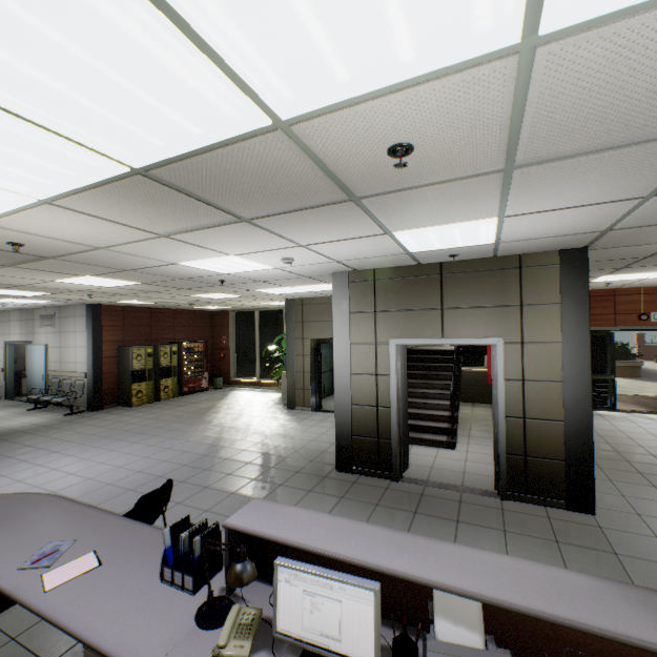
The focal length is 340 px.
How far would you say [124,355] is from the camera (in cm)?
1074

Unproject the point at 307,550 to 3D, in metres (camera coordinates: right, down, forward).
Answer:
(-0.11, 1.15, 1.75)

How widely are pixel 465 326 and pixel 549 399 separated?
1381 millimetres

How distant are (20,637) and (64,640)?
1.22ft

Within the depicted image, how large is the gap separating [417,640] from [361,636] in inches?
10.9

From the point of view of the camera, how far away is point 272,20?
104 cm

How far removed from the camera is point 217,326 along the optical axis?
48.2 feet

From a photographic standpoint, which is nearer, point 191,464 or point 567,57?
point 567,57

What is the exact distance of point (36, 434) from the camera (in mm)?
7942

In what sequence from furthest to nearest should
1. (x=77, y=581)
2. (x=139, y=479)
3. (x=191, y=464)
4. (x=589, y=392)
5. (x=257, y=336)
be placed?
1. (x=257, y=336)
2. (x=191, y=464)
3. (x=139, y=479)
4. (x=589, y=392)
5. (x=77, y=581)

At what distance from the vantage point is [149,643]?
1684 mm

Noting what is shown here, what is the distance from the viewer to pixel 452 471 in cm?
547

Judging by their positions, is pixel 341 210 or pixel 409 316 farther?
pixel 409 316

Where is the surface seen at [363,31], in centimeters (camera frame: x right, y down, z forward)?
(11, -96, 108)

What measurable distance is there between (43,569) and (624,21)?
13.1 ft

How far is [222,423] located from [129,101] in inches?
324

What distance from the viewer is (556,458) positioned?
14.2ft

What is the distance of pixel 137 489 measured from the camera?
5.05 meters

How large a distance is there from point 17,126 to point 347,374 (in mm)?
4628

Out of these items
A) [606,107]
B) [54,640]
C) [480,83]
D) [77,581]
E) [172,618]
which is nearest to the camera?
[480,83]

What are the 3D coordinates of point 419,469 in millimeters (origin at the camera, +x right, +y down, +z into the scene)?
(1509, 2327, 5578)

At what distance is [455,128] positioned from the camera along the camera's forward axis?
5.35 ft

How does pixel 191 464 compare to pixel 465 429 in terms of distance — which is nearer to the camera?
pixel 191 464
